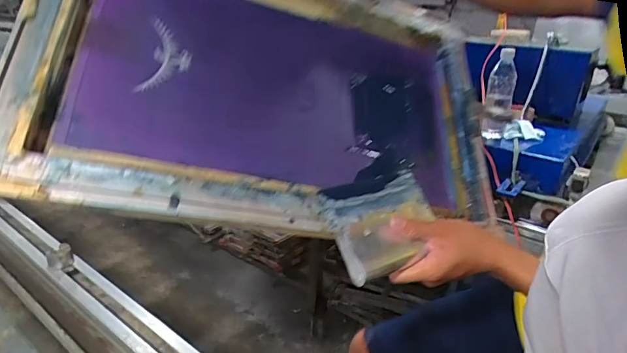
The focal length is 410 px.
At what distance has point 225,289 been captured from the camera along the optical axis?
171.9cm

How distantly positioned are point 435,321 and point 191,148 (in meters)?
0.493

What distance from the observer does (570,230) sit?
22.8cm

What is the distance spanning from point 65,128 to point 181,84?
139 millimetres

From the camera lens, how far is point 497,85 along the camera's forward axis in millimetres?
912

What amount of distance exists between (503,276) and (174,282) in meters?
1.528

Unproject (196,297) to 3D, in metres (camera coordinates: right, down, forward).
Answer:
(-0.465, 0.480, 1.634)

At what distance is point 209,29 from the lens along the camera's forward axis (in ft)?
1.586

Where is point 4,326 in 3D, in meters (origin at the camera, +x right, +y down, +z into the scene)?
(-0.427, 0.207, 0.570)

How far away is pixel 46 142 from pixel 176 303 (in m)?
1.320

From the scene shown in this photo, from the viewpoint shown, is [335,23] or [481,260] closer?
[481,260]

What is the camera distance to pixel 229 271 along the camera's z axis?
1844 mm

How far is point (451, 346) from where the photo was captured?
0.707 metres

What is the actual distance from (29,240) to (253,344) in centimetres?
90.4

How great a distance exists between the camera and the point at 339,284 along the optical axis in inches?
54.33

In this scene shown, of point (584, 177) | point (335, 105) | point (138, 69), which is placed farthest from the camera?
point (584, 177)

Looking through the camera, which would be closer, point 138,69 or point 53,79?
point 53,79

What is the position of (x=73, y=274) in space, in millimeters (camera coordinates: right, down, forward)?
(-377, 155, 648)

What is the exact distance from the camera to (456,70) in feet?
2.009

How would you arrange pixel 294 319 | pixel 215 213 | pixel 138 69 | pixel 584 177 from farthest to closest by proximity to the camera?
pixel 294 319 → pixel 584 177 → pixel 138 69 → pixel 215 213

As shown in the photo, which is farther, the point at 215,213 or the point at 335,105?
the point at 335,105

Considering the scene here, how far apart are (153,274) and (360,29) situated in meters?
1.518

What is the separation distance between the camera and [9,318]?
58.6 centimetres
